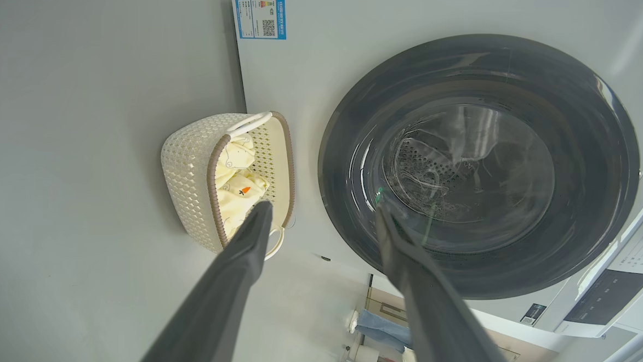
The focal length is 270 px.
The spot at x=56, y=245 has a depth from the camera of 14.0 inches.
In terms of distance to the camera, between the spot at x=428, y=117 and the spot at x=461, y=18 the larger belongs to the spot at x=428, y=117.
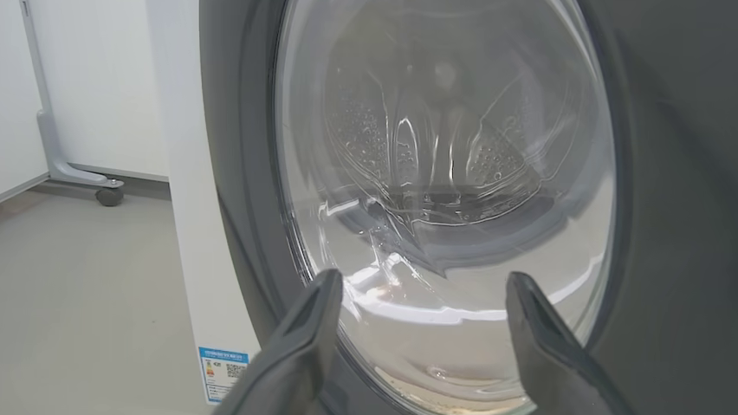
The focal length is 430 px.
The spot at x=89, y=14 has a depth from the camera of 38.2 inches.
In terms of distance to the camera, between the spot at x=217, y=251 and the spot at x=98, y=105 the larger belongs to the spot at x=98, y=105.
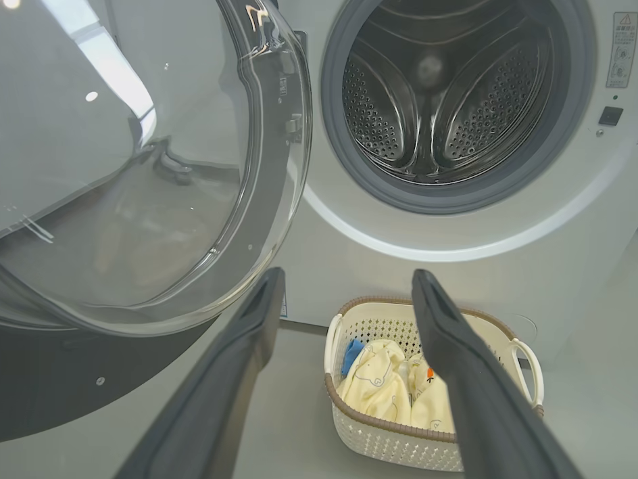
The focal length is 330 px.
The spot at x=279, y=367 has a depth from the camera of 23.8 inches.
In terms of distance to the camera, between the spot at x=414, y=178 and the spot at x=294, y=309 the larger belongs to the spot at x=294, y=309.
